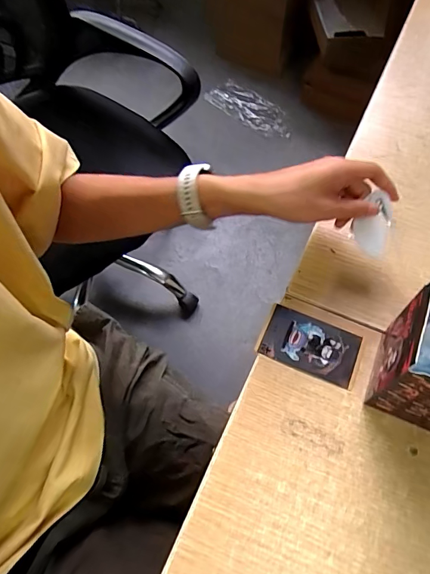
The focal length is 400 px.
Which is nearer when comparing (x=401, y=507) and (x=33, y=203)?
(x=401, y=507)

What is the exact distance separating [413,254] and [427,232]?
0.130ft

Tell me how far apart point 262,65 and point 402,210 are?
136.8 cm

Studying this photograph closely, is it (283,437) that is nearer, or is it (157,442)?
(283,437)

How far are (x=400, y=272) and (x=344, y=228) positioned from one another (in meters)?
0.082

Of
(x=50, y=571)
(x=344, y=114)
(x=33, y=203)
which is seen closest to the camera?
(x=33, y=203)

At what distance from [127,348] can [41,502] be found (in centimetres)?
19.8

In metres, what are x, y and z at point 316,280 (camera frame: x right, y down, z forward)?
(0.115, -0.008, 0.430)

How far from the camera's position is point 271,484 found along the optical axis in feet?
1.154

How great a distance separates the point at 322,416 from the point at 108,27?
80.0cm

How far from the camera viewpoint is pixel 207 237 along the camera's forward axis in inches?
51.77

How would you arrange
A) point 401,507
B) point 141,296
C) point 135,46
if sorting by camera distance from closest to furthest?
point 401,507
point 135,46
point 141,296

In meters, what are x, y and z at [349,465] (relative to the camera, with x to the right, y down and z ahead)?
(0.123, 0.159, 0.352)

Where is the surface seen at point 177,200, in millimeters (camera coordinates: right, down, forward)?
(-34, -88, 405)

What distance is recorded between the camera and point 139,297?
4.117 ft

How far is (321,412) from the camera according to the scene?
0.374 metres

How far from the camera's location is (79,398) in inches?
19.83

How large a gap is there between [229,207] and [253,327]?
32.32 inches

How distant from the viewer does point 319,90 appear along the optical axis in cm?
146.7

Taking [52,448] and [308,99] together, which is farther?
[308,99]

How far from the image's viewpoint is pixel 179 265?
128.1 centimetres

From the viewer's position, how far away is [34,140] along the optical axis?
371 millimetres

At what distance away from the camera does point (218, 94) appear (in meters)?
1.549
